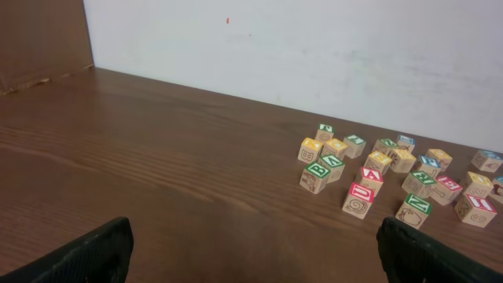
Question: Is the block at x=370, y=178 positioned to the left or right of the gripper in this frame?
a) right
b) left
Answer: a) right

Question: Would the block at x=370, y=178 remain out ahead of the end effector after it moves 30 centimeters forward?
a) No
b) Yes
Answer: a) No

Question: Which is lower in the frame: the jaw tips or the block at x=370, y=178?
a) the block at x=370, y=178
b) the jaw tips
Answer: b) the jaw tips

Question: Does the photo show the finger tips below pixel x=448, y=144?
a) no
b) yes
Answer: b) yes

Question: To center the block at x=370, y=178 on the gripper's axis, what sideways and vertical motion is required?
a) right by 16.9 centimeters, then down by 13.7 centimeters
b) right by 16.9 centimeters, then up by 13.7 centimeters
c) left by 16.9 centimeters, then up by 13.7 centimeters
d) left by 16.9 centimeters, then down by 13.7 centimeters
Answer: a) right by 16.9 centimeters, then down by 13.7 centimeters

